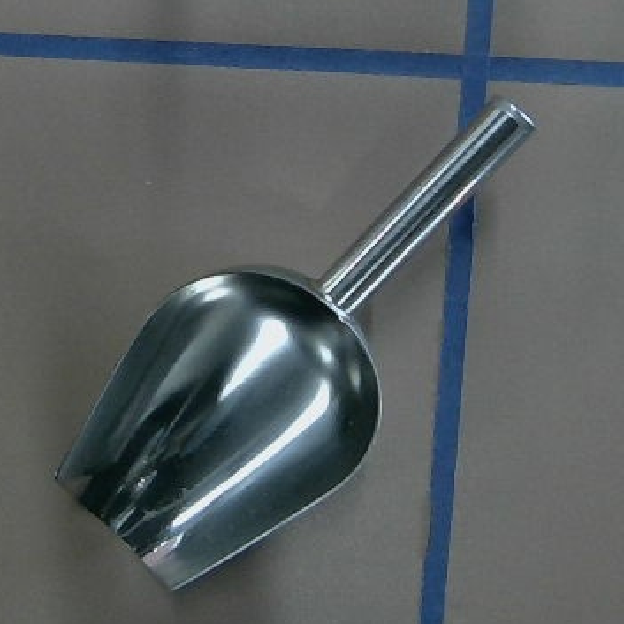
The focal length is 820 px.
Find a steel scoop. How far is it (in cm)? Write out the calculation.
Pixel: (235, 412)
Edge pixels: (117, 532), (522, 113)
Size in pixels = √((522 − 117)² + (532 − 113)²) = 583 px
Physical size ≈ 23.2 cm
Depth = focal length × physical size ÷ size in pixels = 820 × 23.2 ÷ 583 = 32.6 cm
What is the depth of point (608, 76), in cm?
33.2
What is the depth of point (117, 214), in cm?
35.6
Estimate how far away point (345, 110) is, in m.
0.344
